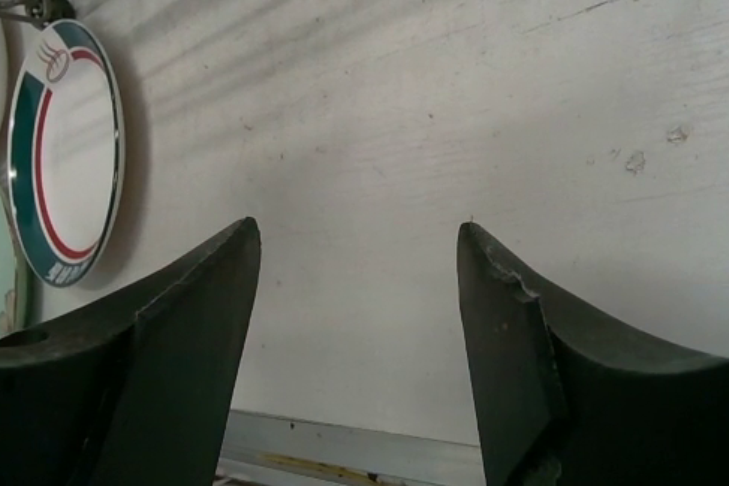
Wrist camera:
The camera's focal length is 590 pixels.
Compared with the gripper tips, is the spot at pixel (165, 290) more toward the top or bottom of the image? The spot at pixel (165, 290) is closer to the bottom edge than the gripper tips.
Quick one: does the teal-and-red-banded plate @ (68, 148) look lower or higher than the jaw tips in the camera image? In the camera image, the teal-and-red-banded plate @ (68, 148) appears higher than the jaw tips.
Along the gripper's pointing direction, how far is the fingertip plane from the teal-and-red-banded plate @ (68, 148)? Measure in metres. It's 0.227 m.
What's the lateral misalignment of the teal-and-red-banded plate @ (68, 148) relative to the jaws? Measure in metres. About 0.247 m to the left, I think.
